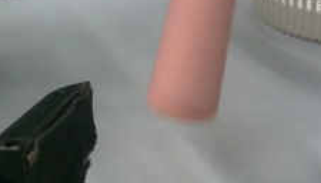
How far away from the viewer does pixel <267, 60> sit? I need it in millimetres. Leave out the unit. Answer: 259
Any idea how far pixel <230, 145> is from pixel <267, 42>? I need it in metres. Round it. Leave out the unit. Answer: 0.12
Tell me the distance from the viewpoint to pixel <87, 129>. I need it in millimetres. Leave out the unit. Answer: 90
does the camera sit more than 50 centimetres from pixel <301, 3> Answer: No.
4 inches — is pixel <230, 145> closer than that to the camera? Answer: No.
